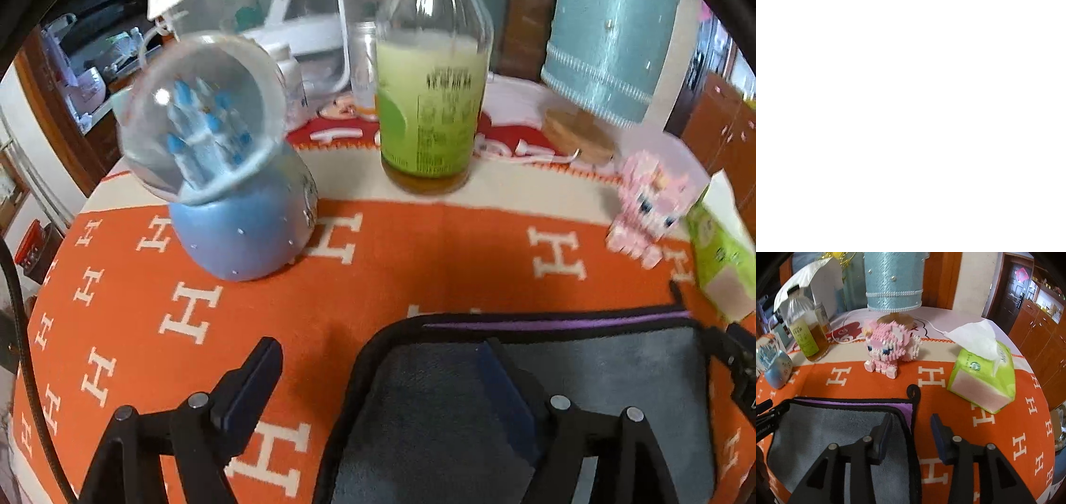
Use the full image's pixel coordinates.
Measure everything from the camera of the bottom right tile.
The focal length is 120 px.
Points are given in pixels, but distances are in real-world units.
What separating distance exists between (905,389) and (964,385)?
9.0 cm

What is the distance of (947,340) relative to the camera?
26.6cm

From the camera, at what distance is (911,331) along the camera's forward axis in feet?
0.913

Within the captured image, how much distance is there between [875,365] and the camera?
0.200 meters

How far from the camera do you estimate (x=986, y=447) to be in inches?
2.51

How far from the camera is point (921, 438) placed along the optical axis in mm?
143

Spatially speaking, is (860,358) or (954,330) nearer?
(954,330)

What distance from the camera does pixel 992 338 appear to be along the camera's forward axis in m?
0.164

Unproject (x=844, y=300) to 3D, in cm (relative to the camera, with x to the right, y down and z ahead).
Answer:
(-31.0, -39.5, 37.9)

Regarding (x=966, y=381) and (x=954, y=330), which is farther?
(x=954, y=330)

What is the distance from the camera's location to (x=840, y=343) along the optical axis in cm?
25.1

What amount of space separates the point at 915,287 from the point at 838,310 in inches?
17.13

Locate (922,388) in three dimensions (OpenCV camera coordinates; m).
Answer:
(0.018, 0.005, 0.186)

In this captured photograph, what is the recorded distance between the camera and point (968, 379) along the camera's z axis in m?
0.144

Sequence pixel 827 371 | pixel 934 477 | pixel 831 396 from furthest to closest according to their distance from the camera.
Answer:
pixel 827 371 → pixel 831 396 → pixel 934 477

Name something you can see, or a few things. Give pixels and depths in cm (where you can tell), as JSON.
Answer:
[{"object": "teal lamp", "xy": [894, 281]}, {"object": "green tissue pack", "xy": [984, 376], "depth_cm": 12.9}, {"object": "purple strip", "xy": [905, 407], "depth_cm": 15.4}]

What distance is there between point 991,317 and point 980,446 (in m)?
3.239

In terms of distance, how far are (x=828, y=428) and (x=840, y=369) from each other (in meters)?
0.120
